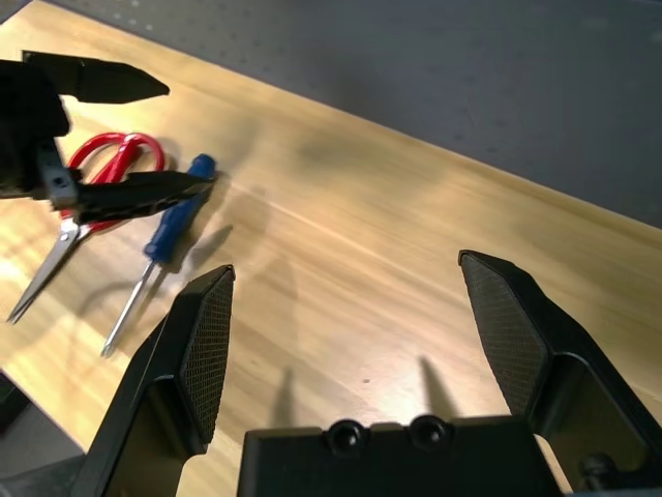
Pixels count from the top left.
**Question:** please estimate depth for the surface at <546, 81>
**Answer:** Approximately 202 mm.

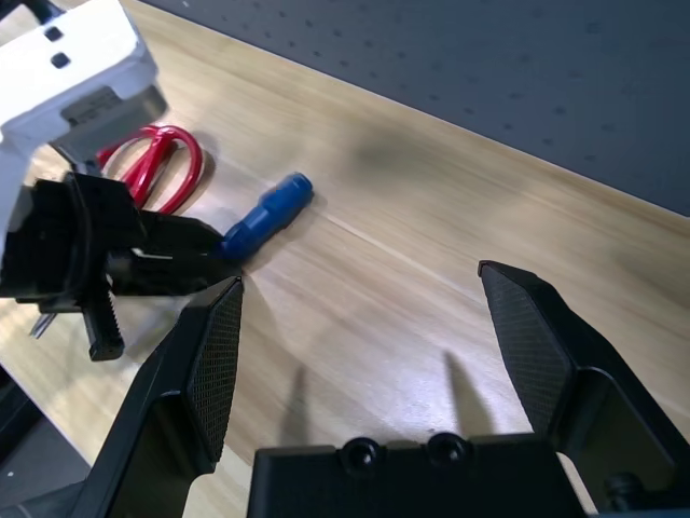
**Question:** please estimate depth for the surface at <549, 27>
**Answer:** Approximately 179 mm.

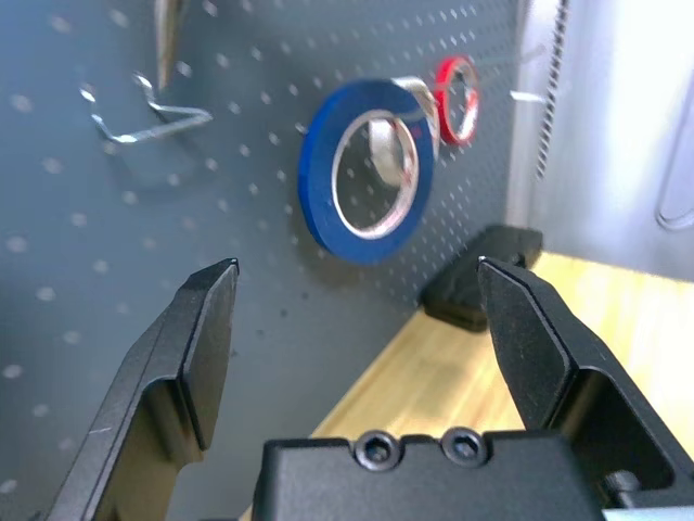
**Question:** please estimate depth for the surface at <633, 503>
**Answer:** Approximately 60 mm.

